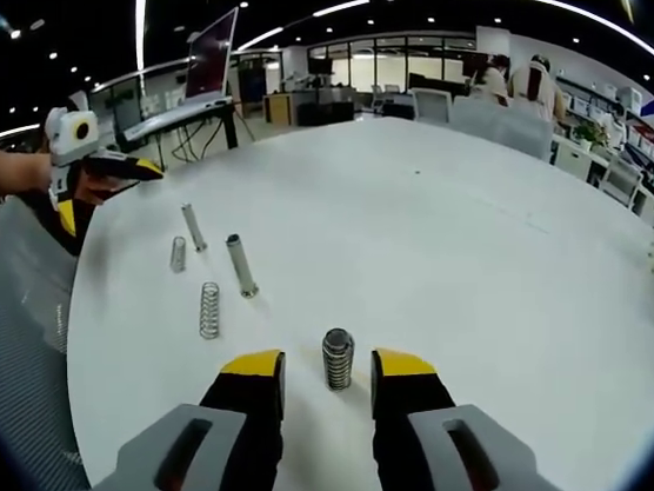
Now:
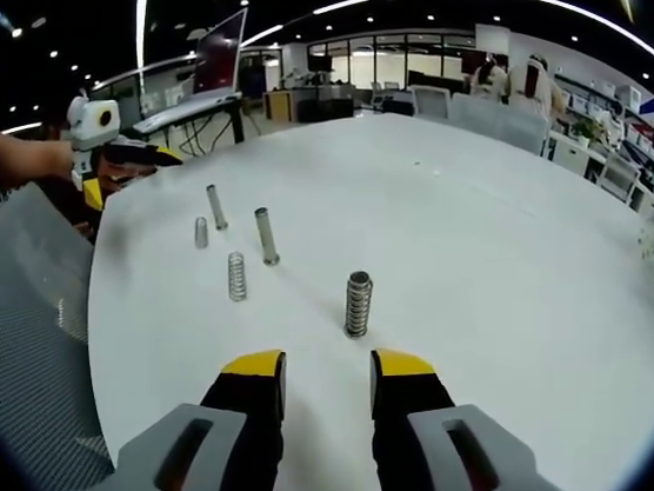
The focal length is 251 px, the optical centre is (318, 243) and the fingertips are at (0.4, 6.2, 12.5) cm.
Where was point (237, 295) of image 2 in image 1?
[209, 332]
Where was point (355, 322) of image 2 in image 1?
[336, 377]
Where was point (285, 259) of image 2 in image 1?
[263, 290]
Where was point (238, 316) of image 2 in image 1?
[210, 356]
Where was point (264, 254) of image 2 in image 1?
[240, 286]
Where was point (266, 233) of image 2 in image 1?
[241, 263]
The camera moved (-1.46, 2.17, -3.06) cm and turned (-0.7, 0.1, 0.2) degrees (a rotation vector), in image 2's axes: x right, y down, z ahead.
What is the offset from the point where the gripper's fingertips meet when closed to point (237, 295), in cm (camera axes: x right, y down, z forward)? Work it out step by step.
In image 1: (209, 332)
Lens distortion: too large to triangulate
Depth by eye ≈ 21.0 cm
Right of the camera ≈ -7.1 cm
Down from the camera ≈ 4.5 cm
From the fingertips = (right, down, depth) − fingertips = (-7.1, 4.5, 21.0) − (0.4, 6.2, 12.5) = (-7.5, -1.7, 8.5) cm
Would the fingertips close on that exact spot? no
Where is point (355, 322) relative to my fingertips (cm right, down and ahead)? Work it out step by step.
In image 1: (336, 377)
Lens distortion: too large to triangulate
Depth by eye ≈ 16.5 cm
Right of the camera ≈ 2.6 cm
Down from the camera ≈ 5.4 cm
From the fingertips = (right, down, depth) − fingertips = (2.6, 5.4, 16.5) − (0.4, 6.2, 12.5) = (2.2, -0.8, 4.0) cm
Would the fingertips close on that exact spot? no
